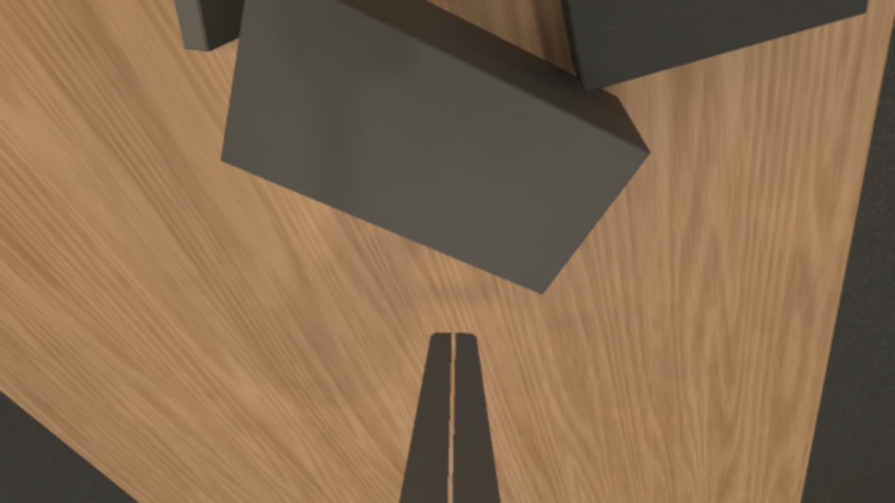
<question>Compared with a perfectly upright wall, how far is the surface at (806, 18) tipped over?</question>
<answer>90°</answer>
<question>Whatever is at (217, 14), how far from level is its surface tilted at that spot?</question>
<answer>90°</answer>
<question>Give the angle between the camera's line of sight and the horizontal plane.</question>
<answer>54°</answer>
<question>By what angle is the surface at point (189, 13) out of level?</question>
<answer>0°</answer>
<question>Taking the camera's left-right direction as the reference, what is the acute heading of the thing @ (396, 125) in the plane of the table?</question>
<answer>24°</answer>
